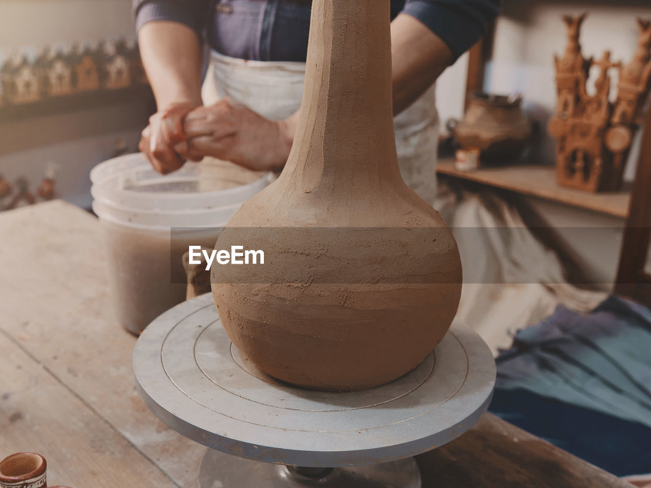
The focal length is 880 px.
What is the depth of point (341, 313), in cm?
82.6
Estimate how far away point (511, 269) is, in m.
1.896
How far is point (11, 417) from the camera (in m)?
1.006
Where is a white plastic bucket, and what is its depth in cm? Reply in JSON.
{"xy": [154, 220], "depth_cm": 106.3}
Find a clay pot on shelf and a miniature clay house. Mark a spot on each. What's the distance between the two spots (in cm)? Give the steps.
Clay pot on shelf: pixel (493, 128), depth ≈ 189.7 cm
Miniature clay house: pixel (595, 112), depth ≈ 169.5 cm
Gap across the image ≈ 14.8 cm
Depth gap = 189.7 - 169.5 = 20.2 cm
Total distance = sqrt(gap across the image^2 + depth gap^2) = sqrt(14.8^2 + 20.2^2) = 25.0 cm
